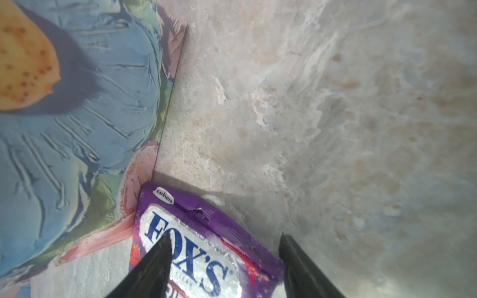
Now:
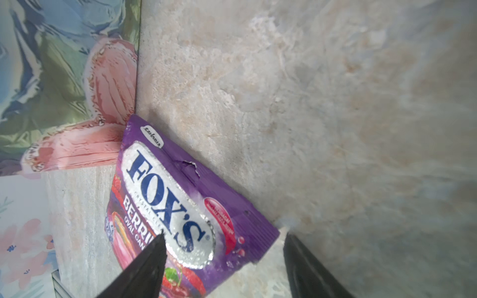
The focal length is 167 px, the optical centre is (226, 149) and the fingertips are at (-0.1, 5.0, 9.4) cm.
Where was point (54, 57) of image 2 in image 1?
[101, 188]
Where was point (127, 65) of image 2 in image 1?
[150, 158]
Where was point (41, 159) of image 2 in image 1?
[65, 257]
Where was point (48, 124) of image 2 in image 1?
[81, 235]
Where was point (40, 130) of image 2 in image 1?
[73, 240]
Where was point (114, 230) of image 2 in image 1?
out of view
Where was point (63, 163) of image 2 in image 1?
[82, 253]
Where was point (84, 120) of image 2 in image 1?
[111, 223]
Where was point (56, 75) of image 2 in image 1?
[99, 200]
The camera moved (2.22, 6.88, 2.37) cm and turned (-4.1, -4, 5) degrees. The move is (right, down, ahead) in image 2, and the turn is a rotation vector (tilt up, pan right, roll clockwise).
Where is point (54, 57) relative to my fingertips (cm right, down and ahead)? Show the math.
In image 1: (101, 188)
Lens distortion: small
With the camera's turn undone = (101, 188) rotated by (4.1, 4, -5) degrees = (123, 184)
Disparity in y = 184 - 57 = 127 px
Pixels from centre = 184 - 149 = 35 px
Depth = (focal length × move down - pixels from centre × move ahead) / disparity = (167 × 6.88 - 35 × 2.37) / 127 = (1148.96 - 82.95) / 127 = 1066.01 / 127 = 8.4 cm
Right of the camera ≈ -8.6 cm
Down from the camera ≈ -4.4 cm
From the fingertips = (right, down, depth) - fingertips = (-8.6, -4.4, 8.4) - (-0.1, 5.0, 9.4) = (-8.5, -9.4, -1.0) cm
Would the fingertips close on that exact spot? no
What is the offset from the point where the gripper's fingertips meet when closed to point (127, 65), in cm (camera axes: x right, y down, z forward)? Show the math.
In image 1: (150, 158)
Lens distortion: small
With the camera's turn undone = (150, 158) rotated by (4.1, 4, -5) degrees = (164, 152)
Disparity in y = 152 - 65 = 87 px
Pixels from centre = 152 - 149 = 3 px
Depth = (focal length × move down - pixels from centre × move ahead) / disparity = (167 × 6.88 - 3 × 2.37) / 87 = (1148.96 - 7.11) / 87 = 1141.85 / 87 = 13.1 cm
Right of the camera ≈ -7.7 cm
Down from the camera ≈ -6.2 cm
From the fingertips = (right, down, depth) - fingertips = (-7.7, -6.2, 13.1) - (-0.1, 5.0, 9.4) = (-7.6, -11.2, 3.7) cm
Would the fingertips close on that exact spot? no
